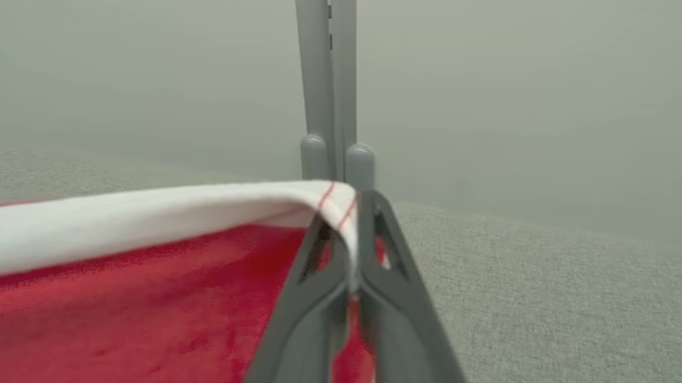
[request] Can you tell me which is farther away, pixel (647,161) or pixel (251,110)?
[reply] pixel (251,110)
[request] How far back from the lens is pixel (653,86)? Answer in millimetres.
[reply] 501
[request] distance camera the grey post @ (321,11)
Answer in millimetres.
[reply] 582
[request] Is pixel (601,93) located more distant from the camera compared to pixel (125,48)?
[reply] No.
